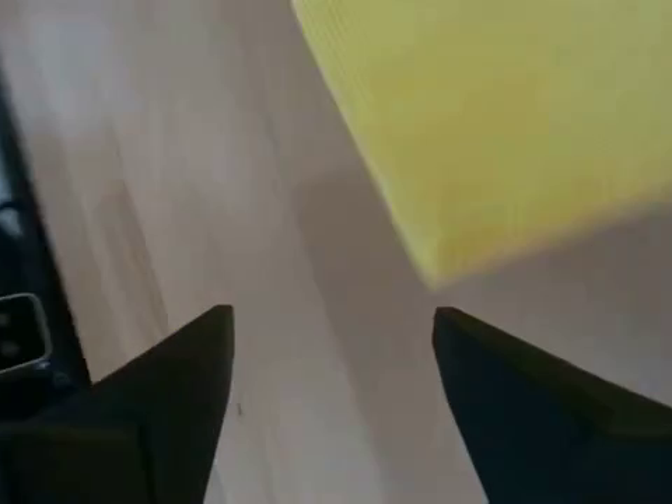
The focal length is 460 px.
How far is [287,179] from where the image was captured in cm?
18.3

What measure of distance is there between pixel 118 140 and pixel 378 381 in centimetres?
18.1

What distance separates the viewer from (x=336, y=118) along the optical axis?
0.169m

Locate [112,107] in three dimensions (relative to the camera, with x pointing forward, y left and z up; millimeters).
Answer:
(234, 119, 77)

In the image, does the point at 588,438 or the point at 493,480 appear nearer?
the point at 588,438

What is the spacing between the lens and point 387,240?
0.543 feet

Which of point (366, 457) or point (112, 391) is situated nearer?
point (112, 391)

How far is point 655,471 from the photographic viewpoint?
0.053 m

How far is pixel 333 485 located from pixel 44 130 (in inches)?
10.40

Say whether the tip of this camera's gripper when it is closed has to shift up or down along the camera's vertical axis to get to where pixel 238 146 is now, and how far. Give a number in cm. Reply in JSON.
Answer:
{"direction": "up", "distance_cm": 6.4}

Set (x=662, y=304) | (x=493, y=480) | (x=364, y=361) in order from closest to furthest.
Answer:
(x=493, y=480) < (x=662, y=304) < (x=364, y=361)

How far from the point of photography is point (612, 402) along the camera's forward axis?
0.217ft

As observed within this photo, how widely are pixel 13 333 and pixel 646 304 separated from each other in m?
0.308

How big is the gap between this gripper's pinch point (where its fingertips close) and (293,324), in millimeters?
85

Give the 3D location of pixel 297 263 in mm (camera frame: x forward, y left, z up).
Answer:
(186, 16, -5)

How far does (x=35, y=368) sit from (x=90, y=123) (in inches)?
5.95

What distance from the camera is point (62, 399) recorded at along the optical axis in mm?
278

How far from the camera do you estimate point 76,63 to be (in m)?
0.246

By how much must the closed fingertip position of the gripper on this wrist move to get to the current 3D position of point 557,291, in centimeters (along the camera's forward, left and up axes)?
(3.1, -6.4, 0.7)

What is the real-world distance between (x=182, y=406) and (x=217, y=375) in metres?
0.019

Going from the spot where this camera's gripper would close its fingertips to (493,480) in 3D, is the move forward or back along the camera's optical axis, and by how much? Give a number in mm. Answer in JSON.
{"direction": "back", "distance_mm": 25}

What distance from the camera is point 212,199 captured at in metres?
0.205

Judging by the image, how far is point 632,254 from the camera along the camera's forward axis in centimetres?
13.1

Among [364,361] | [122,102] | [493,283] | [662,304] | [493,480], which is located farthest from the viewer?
[122,102]

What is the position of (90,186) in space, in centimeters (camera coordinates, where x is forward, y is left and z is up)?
(25.2, 14.2, 3.8)

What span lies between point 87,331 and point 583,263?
0.266 metres

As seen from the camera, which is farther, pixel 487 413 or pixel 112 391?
pixel 487 413
